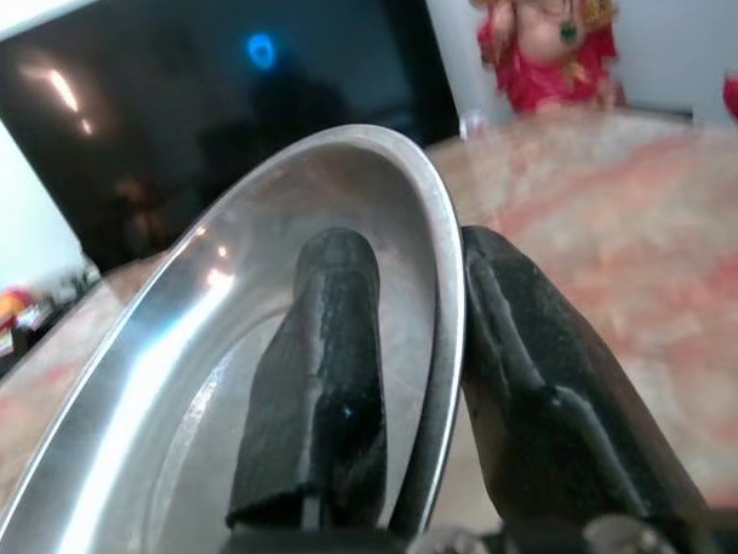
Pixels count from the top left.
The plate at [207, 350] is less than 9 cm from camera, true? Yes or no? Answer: no
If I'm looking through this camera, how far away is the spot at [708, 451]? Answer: 18.9 cm
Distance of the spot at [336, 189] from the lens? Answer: 17.4 cm
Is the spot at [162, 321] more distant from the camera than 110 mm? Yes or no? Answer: yes
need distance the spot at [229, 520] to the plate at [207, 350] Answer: 15.5 cm
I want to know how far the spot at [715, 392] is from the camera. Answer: 21.1 cm
